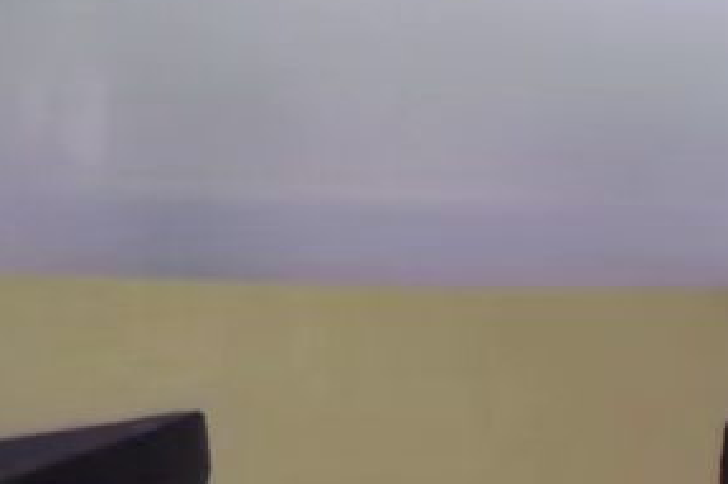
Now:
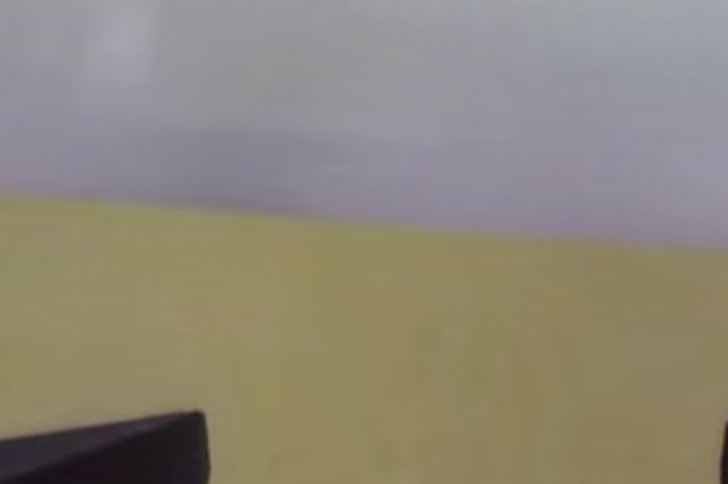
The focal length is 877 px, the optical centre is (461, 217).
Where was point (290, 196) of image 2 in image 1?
[240, 258]
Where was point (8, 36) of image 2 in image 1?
out of view
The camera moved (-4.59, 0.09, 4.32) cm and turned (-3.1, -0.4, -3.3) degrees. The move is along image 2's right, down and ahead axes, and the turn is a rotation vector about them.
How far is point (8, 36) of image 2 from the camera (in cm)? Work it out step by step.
In image 1: out of view, so can't triangulate
Depth ≈ 49.0 cm
